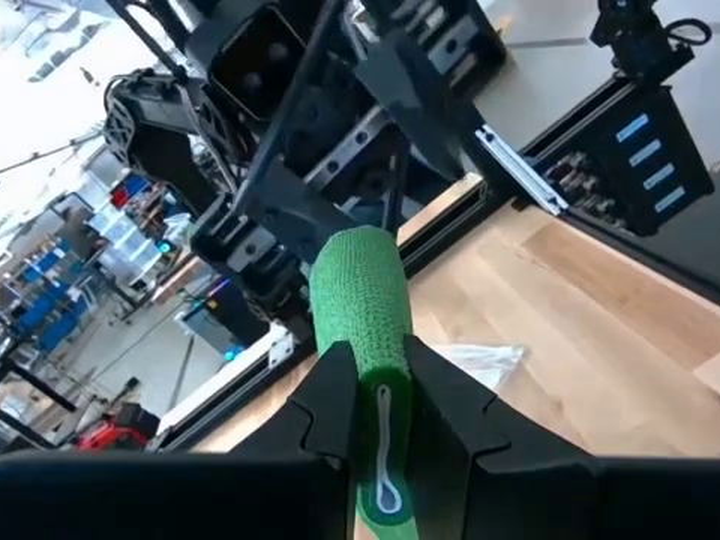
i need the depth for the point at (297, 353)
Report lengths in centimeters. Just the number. 75.0
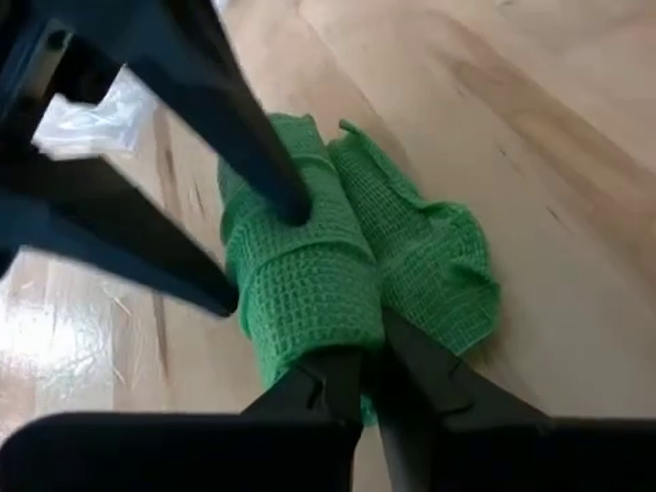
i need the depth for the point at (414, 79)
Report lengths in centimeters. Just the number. 14.8
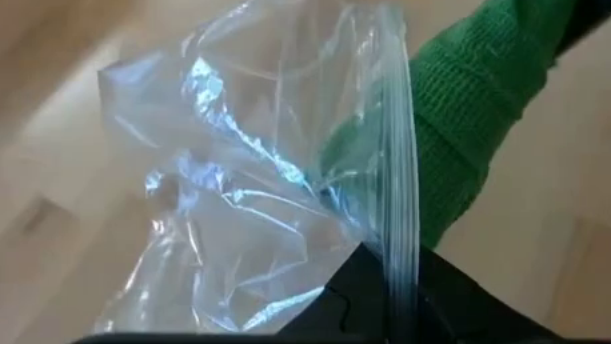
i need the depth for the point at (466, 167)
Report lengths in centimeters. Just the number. 10.6
